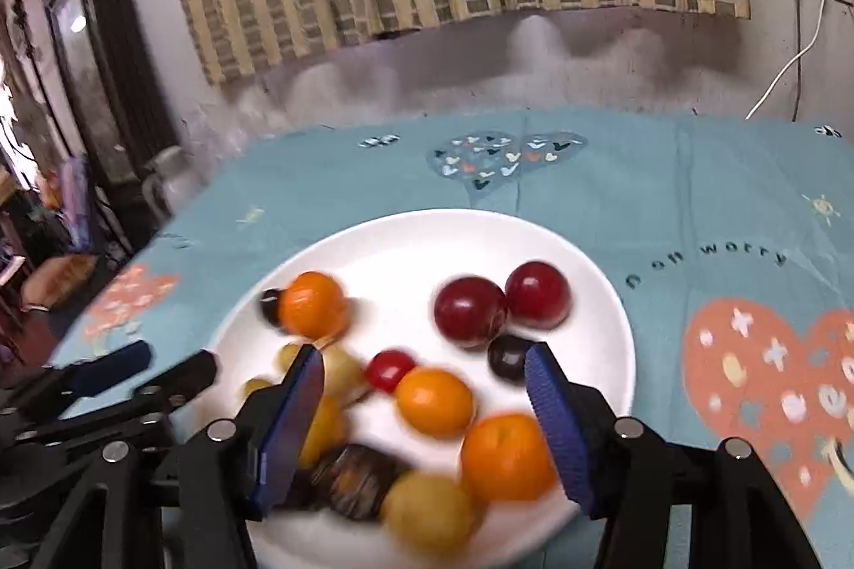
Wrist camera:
Query: Relative to the glossy white ceramic-looking plate seen at (x=589, y=274), is the camera's pointing error a rightward one?
[1] no
[2] yes
Result: [1]
Query: For a grab at the centre of this view, which way would the grab be too far relative to the glossy white ceramic-looking plate seen at (x=589, y=274), right or left?
[1] left
[2] right
Result: [1]
